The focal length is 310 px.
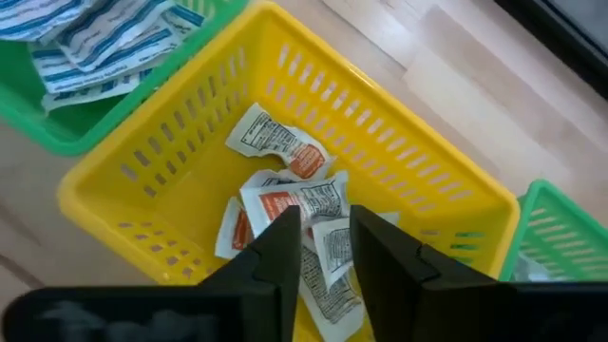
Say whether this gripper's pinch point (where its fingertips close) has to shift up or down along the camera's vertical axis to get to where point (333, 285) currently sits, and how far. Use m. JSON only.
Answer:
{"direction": "down", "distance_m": 0.039}

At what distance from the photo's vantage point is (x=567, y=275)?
0.18 meters

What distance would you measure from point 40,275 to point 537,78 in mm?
358

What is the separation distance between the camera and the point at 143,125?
109 mm

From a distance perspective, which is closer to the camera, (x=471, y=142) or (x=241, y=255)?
(x=241, y=255)

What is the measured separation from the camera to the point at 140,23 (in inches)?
5.95

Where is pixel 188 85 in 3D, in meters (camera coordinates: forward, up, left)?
(0.119, 0.033, 0.044)

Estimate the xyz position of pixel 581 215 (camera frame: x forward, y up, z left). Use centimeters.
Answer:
(15.2, -2.2, -13.8)

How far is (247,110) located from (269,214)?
0.07 meters

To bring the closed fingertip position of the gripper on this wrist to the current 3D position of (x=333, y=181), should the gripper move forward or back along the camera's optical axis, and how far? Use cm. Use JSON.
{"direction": "forward", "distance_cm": 5.6}

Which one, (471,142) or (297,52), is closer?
(297,52)

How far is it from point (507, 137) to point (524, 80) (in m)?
0.06

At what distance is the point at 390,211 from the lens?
183 millimetres

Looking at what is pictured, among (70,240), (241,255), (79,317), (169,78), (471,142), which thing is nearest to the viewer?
(79,317)

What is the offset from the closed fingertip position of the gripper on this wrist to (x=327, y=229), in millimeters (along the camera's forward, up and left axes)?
(41, -10, -1)

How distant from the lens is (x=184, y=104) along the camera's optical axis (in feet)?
0.41

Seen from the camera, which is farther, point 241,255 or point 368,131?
point 368,131

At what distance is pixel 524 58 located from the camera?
0.856ft

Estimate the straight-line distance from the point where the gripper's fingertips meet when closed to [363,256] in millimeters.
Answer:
24

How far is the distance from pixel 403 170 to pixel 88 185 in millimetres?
140

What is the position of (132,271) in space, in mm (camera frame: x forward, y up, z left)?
(143, -47, 80)

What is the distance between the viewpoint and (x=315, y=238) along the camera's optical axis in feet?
0.48

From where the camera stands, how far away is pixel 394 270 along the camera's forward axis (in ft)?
0.22

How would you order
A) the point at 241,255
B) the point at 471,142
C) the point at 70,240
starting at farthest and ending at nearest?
the point at 471,142 → the point at 70,240 → the point at 241,255

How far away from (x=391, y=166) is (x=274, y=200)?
68 mm

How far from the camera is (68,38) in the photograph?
14.0 cm

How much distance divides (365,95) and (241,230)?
0.285 feet
